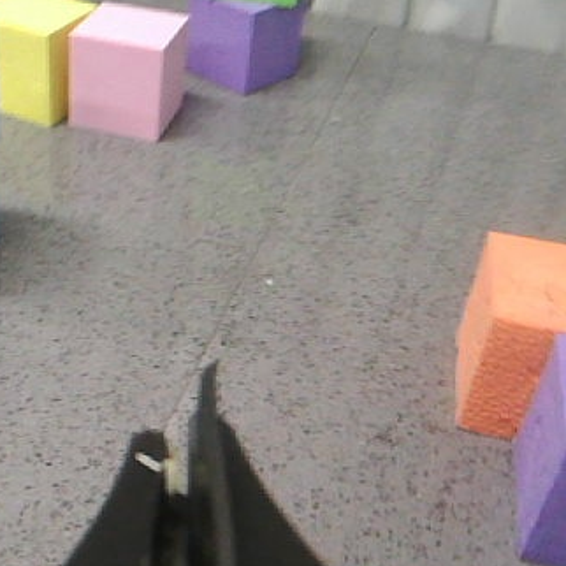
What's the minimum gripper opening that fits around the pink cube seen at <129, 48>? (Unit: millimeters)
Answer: 77 mm
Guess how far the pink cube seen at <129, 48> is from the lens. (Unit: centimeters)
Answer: 51.8 cm
